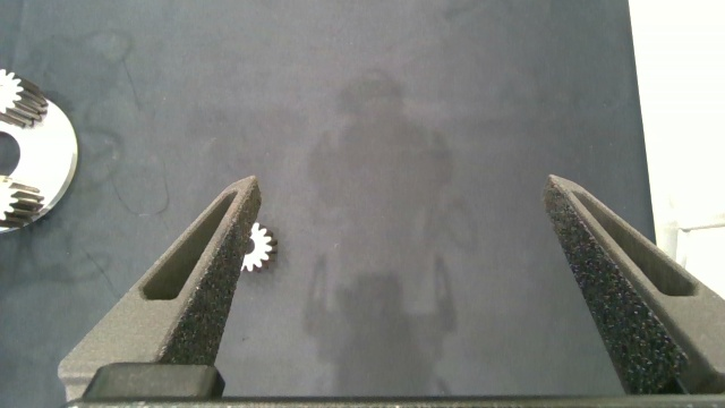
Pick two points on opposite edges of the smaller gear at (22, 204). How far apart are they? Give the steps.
Real size ≈ 3.6 cm
Edges: (22, 184), (22, 226)
Size in pixels = 226 - 184 = 42 px
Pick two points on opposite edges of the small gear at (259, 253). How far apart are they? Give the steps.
Real size ≈ 3.7 cm
Edges: (255, 271), (267, 228)
Size in pixels = sqrt((267 - 255)^2 + (271 - 228)^2) = 45 px
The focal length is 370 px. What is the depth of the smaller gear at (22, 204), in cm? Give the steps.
Distance from the camera = focal length * real size / size in pixels = 370 * 3.6 / 42 = 31.7 cm
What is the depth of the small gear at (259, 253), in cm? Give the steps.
Distance from the camera = focal length * real size / size in pixels = 370 * 3.7 / 45 = 30.4 cm
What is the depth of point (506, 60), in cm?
37.1
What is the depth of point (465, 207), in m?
0.34
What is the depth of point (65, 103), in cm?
35.2
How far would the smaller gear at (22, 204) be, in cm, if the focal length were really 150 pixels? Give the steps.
Distance from the camera = focal length * real size / size in pixels = 150 * 3.6 / 42 = 12.9 cm
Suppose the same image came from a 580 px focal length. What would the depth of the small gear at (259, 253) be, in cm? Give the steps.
Distance from the camera = focal length * real size / size in pixels = 580 * 3.7 / 45 = 47.7 cm
